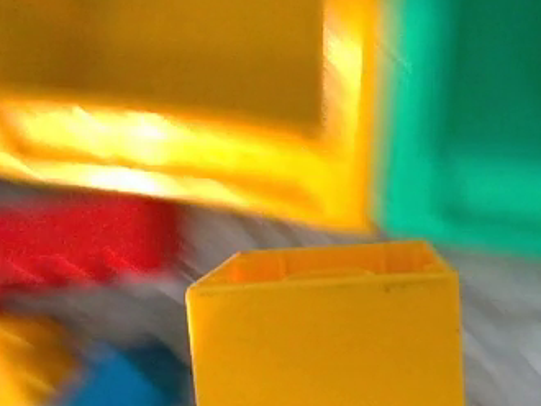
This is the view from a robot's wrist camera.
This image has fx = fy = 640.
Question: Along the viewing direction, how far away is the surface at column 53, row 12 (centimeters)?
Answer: 20.8 cm

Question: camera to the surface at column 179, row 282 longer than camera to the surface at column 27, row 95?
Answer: yes

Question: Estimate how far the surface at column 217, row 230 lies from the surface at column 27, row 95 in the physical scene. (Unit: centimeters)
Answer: 6.9 cm

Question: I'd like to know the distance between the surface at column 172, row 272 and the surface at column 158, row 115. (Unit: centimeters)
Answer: 6.2 cm

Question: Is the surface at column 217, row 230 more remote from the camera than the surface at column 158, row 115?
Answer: yes

